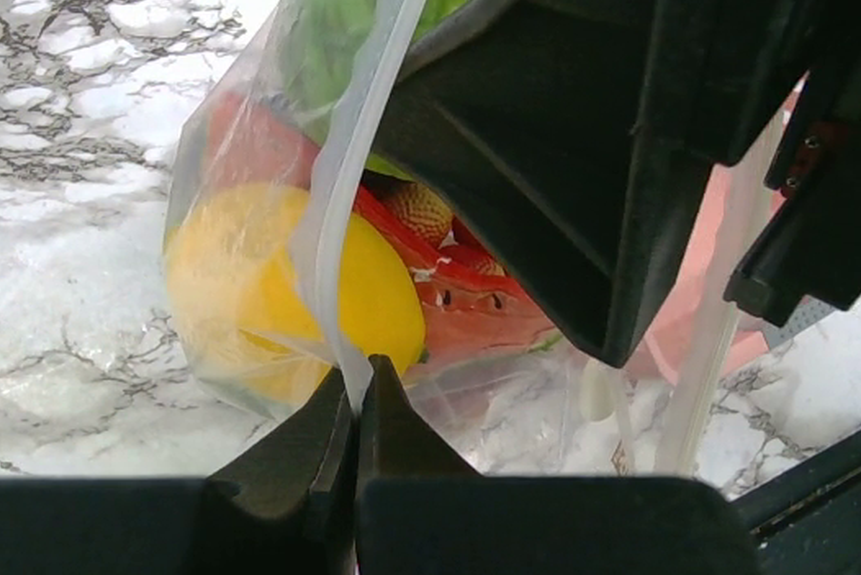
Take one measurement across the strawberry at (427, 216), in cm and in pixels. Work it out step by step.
True size: about 2.4 cm
Edge pixels: (396, 190), (447, 233)
Size in pixels = sqrt((447 - 396)^2 + (233 - 190)^2) = 67 px
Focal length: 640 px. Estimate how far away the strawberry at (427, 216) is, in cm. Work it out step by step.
Depth = focal length * true size / size in pixels = 640 * 2.4 / 67 = 22.9 cm
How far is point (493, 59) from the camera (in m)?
0.103
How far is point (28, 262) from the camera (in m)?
0.300
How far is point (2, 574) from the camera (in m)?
0.030
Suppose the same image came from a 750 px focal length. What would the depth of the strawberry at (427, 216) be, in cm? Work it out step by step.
Depth = focal length * true size / size in pixels = 750 * 2.4 / 67 = 26.9 cm
